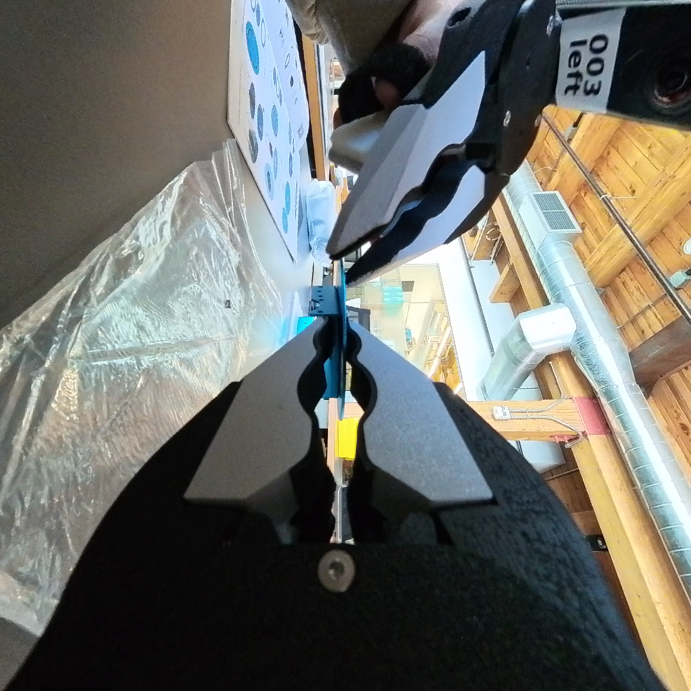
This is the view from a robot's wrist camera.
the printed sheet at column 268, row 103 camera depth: 0.386 m.
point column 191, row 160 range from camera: 0.205 m.
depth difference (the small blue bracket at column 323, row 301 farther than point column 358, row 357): 0.027 m.
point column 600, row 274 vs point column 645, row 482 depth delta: 1.022 m.
